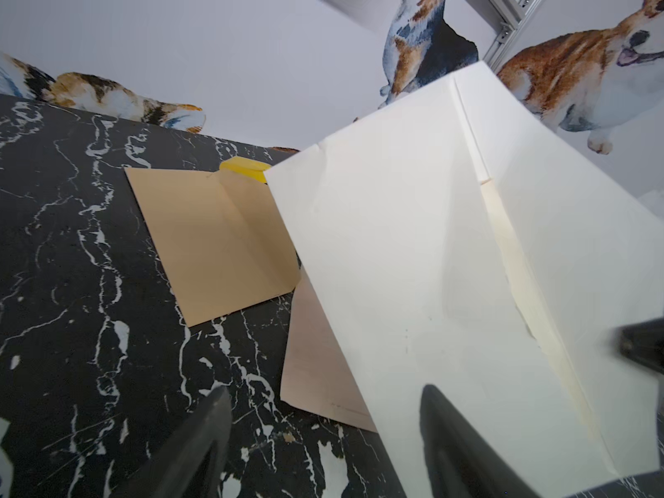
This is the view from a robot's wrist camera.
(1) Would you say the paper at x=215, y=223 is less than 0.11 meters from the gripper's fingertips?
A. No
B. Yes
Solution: A. No
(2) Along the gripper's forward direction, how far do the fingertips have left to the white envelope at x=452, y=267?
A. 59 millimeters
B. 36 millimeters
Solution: A. 59 millimeters
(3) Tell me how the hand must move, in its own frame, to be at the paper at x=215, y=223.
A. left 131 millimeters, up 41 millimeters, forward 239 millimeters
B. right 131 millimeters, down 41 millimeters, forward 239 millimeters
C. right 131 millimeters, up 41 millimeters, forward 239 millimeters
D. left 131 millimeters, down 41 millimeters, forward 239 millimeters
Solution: D. left 131 millimeters, down 41 millimeters, forward 239 millimeters
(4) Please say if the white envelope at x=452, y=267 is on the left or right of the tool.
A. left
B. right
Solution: B. right
